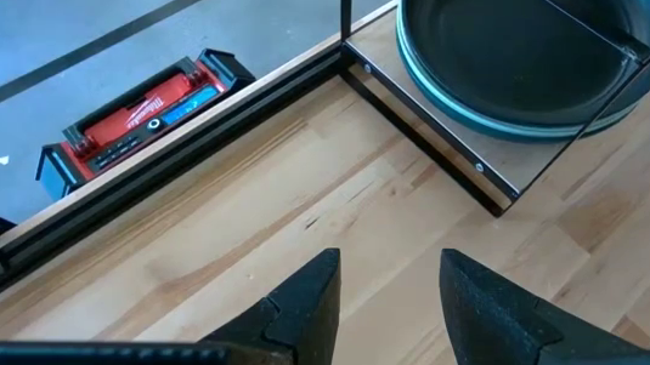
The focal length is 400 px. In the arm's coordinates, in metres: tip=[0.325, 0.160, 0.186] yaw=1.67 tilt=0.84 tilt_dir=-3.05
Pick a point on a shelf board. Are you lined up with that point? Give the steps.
Shelf board: pixel (540, 159)
Where the gripper would land if lowered vertically: (371, 352)
Error right in the image ≈ 0.129 m
Error up in the image ≈ 0.132 m
Image right, in the arm's axes = (cos(yaw), sin(yaw)) = (cos(1.67), sin(1.67)) = (-0.099, 0.995)
Image up, in the arm's axes = (-sin(yaw), cos(yaw)) = (-0.995, -0.099)
Move = error right · image right + error up · image up = 0.129 · (-0.099, 0.995) + 0.132 · (-0.995, -0.099) = (-0.144, 0.115) m
New position = tip + move = (0.325, 0.160) + (-0.144, 0.115) = (0.181, 0.275) m
Distance to move = √((-0.144)² + 0.115²) = 0.184 m
Lined up (within 0.02 m)? 0.184 ≥ 0.02, so no
